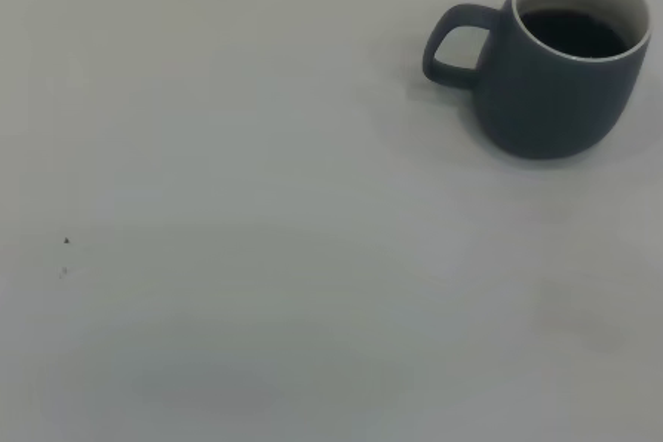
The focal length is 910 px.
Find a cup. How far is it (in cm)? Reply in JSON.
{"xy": [551, 82], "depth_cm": 52.1}
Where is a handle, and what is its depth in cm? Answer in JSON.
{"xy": [462, 15], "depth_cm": 56.2}
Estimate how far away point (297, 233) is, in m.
0.553
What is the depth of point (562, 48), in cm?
57.1
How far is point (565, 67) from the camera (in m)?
0.508
